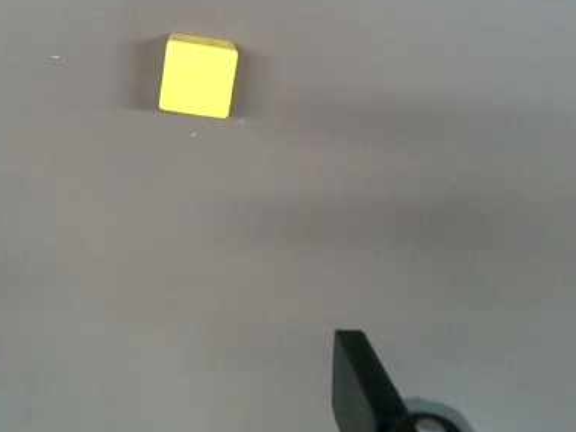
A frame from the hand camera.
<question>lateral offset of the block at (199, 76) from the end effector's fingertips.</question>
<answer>right: 0.009 m</answer>
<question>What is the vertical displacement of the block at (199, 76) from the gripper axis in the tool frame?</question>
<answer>up: 0.069 m</answer>
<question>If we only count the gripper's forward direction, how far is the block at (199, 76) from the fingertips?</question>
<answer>about 0.252 m</answer>
